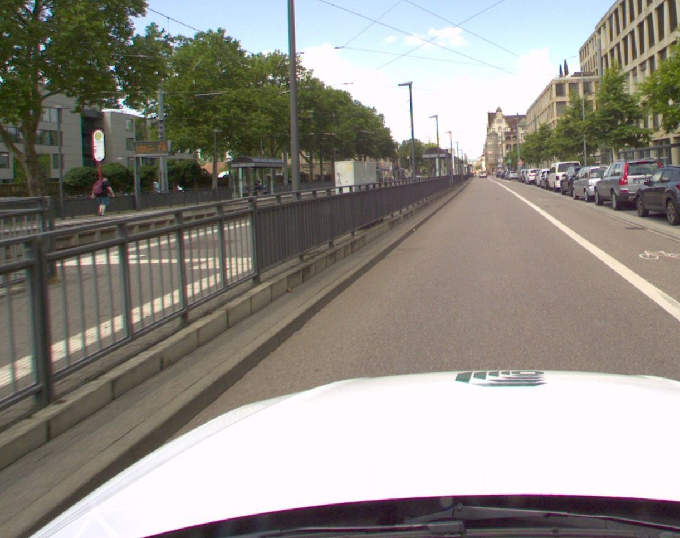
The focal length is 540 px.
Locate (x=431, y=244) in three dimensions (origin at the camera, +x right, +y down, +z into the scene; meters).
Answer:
(1.83, -0.43, 10.84)

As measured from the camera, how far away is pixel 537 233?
12.1 m

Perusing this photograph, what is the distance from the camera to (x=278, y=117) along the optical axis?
56.9 m

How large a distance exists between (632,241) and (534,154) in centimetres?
6346

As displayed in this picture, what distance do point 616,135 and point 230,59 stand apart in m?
37.2

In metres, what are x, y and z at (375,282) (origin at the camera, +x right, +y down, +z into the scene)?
(0.50, 0.18, 7.31)

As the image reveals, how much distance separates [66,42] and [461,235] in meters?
27.1

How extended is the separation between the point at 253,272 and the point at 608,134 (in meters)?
33.1

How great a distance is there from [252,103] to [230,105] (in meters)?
2.63

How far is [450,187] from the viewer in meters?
37.4

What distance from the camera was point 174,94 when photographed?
53.4 m

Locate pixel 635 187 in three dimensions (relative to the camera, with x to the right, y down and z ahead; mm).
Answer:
(9708, -2462, 16139)

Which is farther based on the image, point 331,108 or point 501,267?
point 331,108

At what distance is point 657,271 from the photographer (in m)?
6.69

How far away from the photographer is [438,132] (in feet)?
105

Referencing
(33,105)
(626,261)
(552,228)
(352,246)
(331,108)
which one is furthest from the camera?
(331,108)

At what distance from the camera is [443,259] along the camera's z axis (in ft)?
29.0

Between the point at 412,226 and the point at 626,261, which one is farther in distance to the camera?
the point at 412,226

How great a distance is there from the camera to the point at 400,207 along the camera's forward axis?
15.7m

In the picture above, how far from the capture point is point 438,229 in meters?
13.9

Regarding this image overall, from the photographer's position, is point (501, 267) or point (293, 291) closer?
point (293, 291)

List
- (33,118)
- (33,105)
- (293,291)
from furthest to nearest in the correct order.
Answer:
(33,118) → (33,105) → (293,291)

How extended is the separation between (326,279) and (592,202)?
63.7ft
